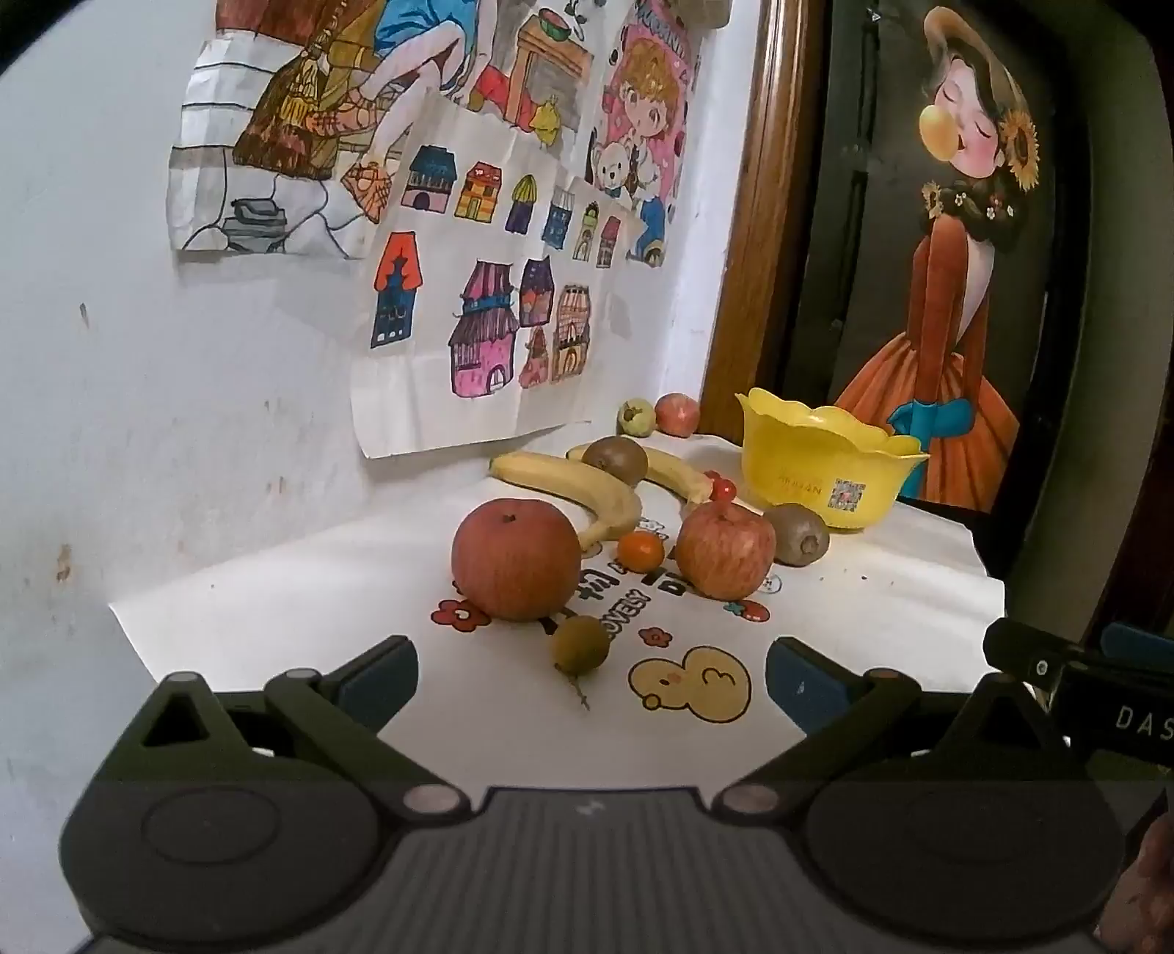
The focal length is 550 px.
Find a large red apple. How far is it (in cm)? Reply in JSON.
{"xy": [515, 551], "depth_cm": 26.3}
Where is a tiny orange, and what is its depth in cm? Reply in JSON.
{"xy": [637, 551], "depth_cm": 35.8}
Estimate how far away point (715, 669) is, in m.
0.27
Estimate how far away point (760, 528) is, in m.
0.33
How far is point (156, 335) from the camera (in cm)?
19.4
